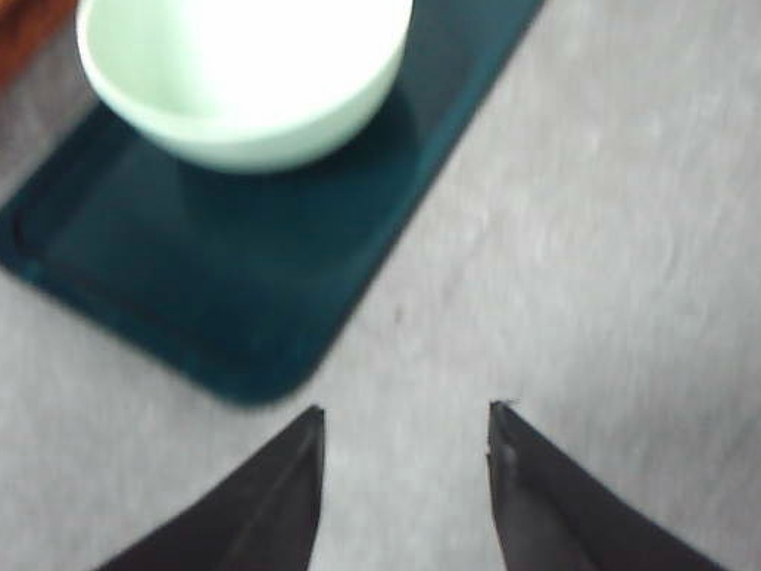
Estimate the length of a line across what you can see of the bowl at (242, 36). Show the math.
Real span ~ 12.7 cm
Edge pixels: (78, 43), (404, 43)
Span in the image = 404 - 78 = 326 px
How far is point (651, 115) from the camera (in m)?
0.305
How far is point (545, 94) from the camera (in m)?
0.314
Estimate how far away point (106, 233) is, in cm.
29.2
